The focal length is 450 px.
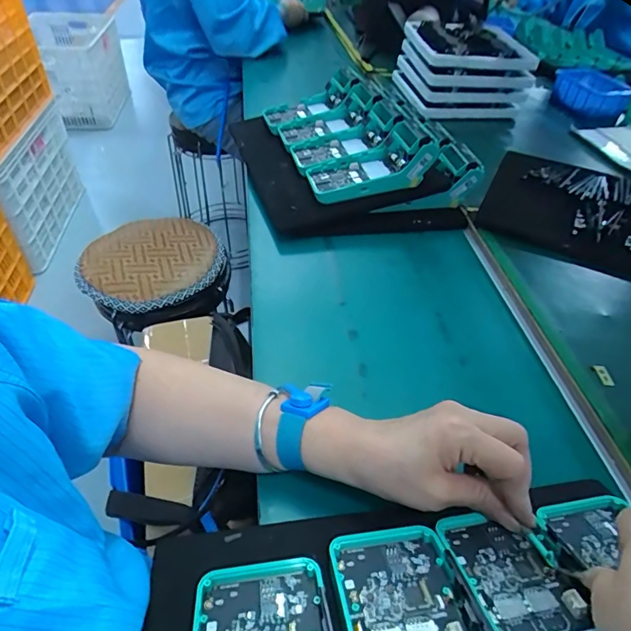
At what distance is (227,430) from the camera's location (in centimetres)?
34.7

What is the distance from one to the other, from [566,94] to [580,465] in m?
0.87

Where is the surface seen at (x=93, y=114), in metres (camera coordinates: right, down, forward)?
(-1.157, -1.050, 2.350)

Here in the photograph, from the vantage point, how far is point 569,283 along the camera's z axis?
0.54 meters

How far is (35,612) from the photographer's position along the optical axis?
0.17 metres

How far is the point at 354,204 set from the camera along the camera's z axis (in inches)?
24.20

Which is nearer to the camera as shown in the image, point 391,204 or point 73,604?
point 73,604

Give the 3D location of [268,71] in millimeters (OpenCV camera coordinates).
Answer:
(-111, -572, 1055)

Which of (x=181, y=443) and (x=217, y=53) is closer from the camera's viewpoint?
(x=181, y=443)

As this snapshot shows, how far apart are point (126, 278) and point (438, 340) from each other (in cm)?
63.5

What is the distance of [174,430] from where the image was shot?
356 millimetres

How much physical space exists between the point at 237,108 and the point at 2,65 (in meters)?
0.82

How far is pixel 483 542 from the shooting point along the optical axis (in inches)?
11.97

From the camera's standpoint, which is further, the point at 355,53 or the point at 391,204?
the point at 355,53

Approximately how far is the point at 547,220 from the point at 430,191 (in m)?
0.17

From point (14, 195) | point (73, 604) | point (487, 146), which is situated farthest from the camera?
point (14, 195)

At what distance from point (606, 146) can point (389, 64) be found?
50.0 centimetres

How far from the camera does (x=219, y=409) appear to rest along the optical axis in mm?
353

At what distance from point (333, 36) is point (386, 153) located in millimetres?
861

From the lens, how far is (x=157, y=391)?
0.36 metres

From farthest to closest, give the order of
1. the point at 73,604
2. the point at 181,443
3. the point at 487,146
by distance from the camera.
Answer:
1. the point at 487,146
2. the point at 181,443
3. the point at 73,604

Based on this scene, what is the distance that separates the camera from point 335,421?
0.34 meters

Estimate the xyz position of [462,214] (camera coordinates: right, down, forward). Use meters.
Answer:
(0.213, -0.146, 0.651)
